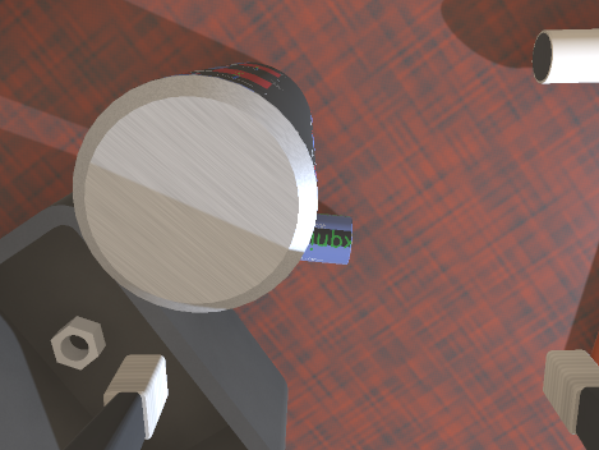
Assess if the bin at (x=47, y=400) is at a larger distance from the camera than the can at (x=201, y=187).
Yes.
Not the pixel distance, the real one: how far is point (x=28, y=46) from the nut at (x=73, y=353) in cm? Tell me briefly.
The distance of point (x=28, y=46) from the nut at (x=73, y=353) is about 13.7cm.
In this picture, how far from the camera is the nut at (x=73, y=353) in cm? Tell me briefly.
The camera is separated from the nut at (x=73, y=353) by 27.5cm.
